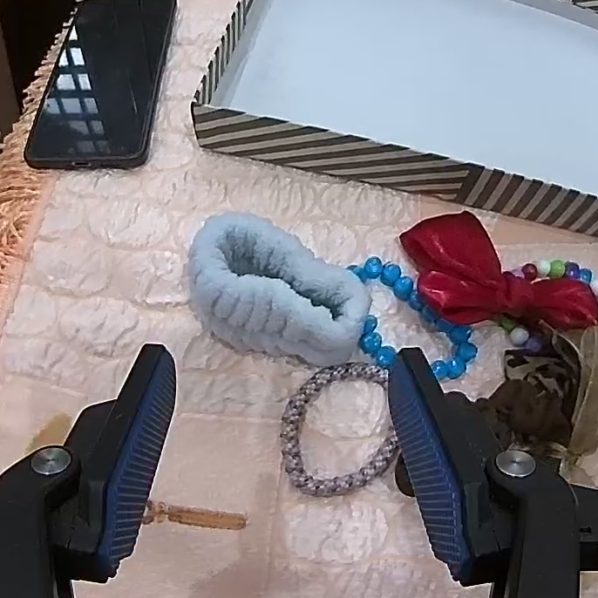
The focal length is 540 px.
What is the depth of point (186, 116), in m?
0.312
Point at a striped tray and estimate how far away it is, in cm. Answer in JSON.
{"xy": [390, 58], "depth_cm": 34.0}
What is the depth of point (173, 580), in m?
0.185
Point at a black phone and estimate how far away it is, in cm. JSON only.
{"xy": [94, 118], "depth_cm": 30.1}
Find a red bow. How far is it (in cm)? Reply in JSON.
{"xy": [462, 279], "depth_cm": 24.2}
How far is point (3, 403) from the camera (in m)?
0.219
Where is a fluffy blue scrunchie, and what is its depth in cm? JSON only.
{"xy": [259, 290], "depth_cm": 21.1}
